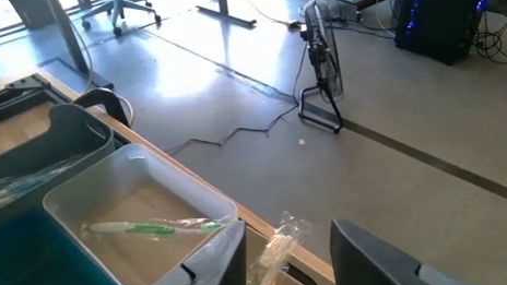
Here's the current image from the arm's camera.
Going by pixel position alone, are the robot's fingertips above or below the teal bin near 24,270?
above

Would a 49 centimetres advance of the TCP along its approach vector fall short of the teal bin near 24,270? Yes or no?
no

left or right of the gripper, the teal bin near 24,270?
left

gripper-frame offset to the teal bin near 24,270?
26.9 centimetres left, 18.0 centimetres down, 22.2 centimetres forward

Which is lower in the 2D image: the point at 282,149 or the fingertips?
the fingertips

